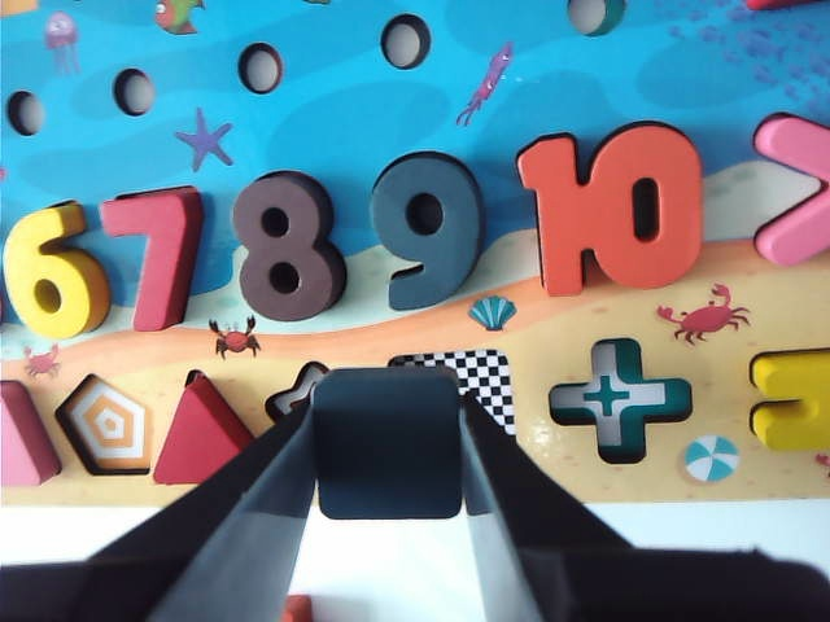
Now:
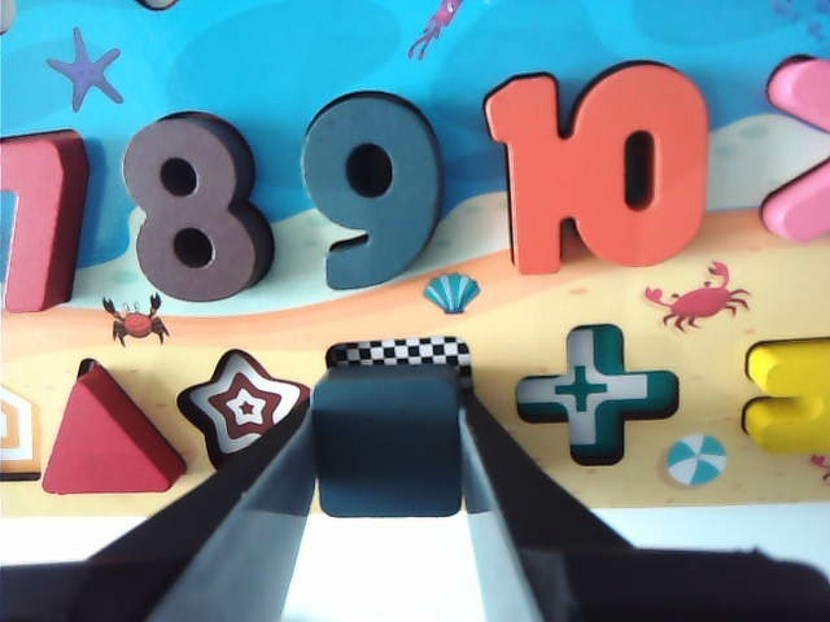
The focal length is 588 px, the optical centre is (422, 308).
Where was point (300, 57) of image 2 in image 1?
[370, 127]
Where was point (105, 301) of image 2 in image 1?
[211, 322]
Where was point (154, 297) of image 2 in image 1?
[250, 318]
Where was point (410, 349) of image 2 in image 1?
[458, 361]
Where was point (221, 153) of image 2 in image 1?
[308, 203]
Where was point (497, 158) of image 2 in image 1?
[528, 202]
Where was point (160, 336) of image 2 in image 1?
[253, 350]
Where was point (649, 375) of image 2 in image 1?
[665, 383]
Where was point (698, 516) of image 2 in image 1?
[716, 512]
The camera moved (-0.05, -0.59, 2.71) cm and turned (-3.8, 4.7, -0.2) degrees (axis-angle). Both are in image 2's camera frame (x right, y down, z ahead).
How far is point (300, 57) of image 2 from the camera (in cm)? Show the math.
Same point in image 1: (370, 127)
Lens distortion: small
With the camera's turn undone = (370, 127) rotated by (3.8, -4.7, 0.2) degrees = (320, 81)
Disparity in y = 81 - 57 = 24 px
Pixels from centre = 81 - 308 = -227 px
Depth = (focal length * move down - pixels from centre * move ahead) / disparity = (588 * (-0.59) - (-227) * 2.71) / 24 = (-346.92 - (-615.17)) / 24 = 268.25 / 24 = 11.2 cm
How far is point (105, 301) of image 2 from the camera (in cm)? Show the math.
Same point in image 1: (211, 322)
Lens distortion: small
With the camera's turn undone = (211, 322) rotated by (3.8, -4.7, 0.2) degrees = (155, 282)
Disparity in x = 155 - 105 = 50 px
Pixels from centre = 155 - 422 = -267 px
Depth = (focal length * move right - pixels from centre * move ahead) / disparity = (588 * (-0.05) - (-267) * 2.71) / 50 = (-29.4 - (-723.57)) / 50 = 694.17 / 50 = 13.9 cm
